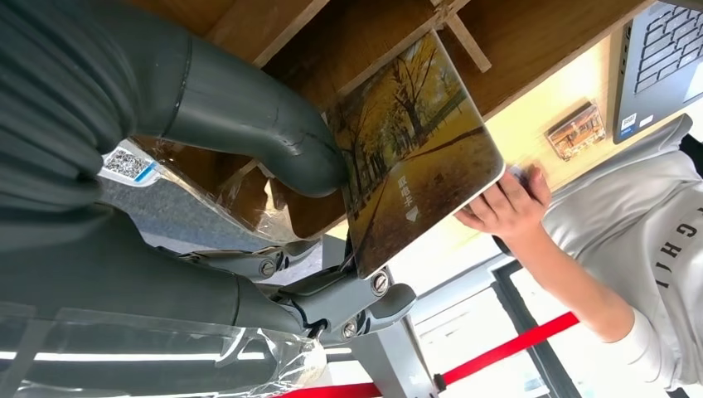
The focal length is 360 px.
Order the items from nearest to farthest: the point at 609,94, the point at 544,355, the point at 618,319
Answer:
the point at 609,94
the point at 618,319
the point at 544,355

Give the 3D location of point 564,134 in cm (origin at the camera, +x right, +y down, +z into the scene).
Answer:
(24.9, -8.0, 41.3)

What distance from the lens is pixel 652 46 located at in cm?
32.2

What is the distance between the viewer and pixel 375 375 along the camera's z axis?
1.153 metres

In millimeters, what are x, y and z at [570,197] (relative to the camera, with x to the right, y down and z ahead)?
(540, -14, 868)

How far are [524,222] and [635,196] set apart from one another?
50.7cm

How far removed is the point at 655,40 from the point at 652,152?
2.100 ft

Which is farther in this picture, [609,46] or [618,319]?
[618,319]

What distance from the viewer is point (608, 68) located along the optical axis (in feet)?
1.157

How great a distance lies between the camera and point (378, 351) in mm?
1173

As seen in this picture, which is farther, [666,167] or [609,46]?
[666,167]

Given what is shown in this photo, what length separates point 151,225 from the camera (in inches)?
57.25

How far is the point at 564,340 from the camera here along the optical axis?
9.976 ft

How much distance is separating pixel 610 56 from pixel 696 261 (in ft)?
1.992

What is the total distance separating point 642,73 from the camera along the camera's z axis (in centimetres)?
35.0

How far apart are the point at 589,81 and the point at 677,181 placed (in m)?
0.653

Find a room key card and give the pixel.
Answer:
(415, 158)

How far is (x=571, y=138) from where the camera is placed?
1.393 feet
